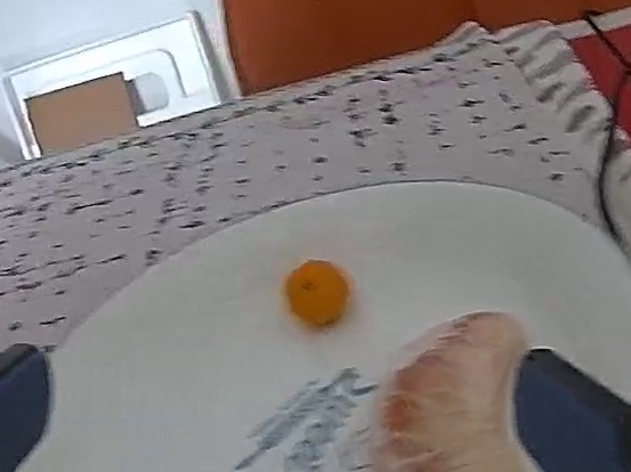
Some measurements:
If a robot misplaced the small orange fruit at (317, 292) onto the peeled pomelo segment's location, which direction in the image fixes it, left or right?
Left.

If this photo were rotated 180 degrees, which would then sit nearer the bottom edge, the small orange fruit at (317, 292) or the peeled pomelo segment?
The small orange fruit.

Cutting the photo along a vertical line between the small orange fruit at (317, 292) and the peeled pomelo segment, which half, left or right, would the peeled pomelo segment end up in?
Right.

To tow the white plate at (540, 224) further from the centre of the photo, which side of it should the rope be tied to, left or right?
Right.

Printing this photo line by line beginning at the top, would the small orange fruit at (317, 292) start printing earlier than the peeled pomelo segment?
Yes.

